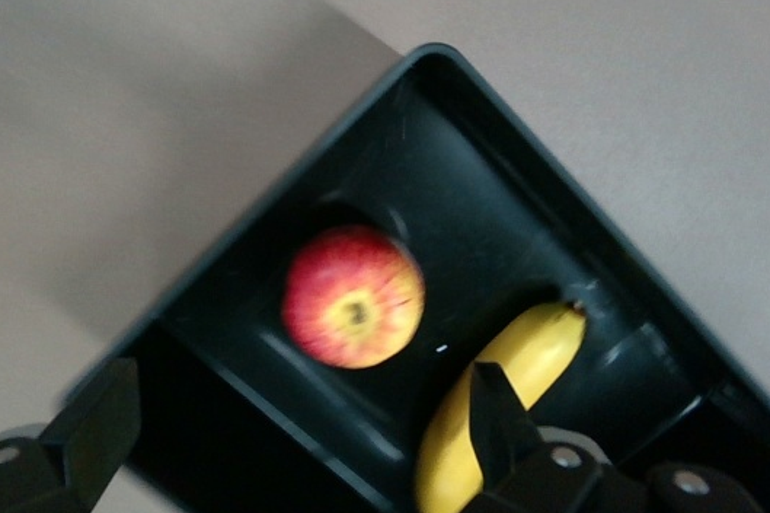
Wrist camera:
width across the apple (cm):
7.2
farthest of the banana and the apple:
banana
